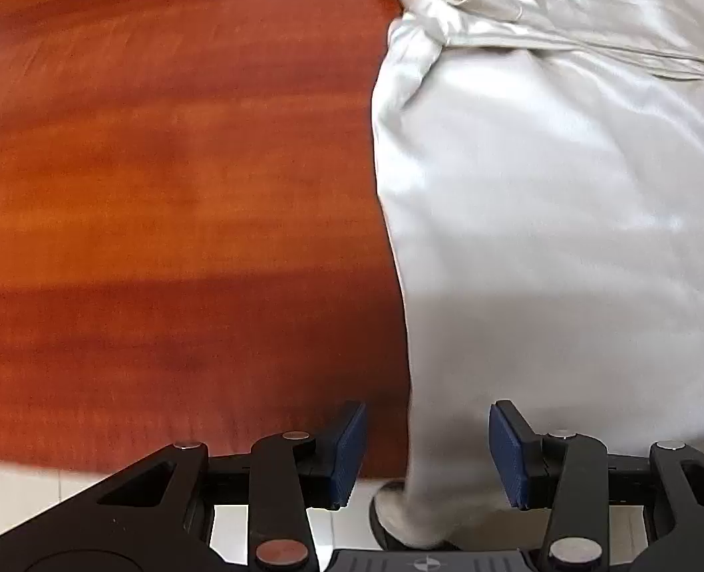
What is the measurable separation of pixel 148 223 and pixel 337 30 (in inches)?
6.34

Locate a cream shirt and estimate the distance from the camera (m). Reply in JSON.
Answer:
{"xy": [620, 199], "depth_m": 0.223}

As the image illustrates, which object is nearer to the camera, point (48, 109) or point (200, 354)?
point (200, 354)

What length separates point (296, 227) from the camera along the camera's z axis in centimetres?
22.5

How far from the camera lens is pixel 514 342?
19.7cm

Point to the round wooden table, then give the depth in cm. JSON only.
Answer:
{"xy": [120, 153], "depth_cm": 24.8}

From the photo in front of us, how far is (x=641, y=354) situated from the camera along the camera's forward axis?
193 millimetres

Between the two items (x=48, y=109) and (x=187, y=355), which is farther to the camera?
(x=48, y=109)

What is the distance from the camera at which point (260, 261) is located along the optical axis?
219 mm

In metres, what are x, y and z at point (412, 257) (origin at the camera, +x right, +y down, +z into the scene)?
(0.026, -0.012, 0.212)

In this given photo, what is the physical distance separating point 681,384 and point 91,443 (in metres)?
0.263

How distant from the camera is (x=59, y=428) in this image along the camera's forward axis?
0.628ft

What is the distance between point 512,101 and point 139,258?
20.5 centimetres

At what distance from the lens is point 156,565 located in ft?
0.191

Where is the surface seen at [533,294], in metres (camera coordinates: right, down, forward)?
(0.078, 0.004, 0.206)

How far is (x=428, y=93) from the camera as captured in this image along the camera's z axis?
24.8cm

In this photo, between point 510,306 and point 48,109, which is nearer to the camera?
point 510,306

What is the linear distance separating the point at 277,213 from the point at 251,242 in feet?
0.060

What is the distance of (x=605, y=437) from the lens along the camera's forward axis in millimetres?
181
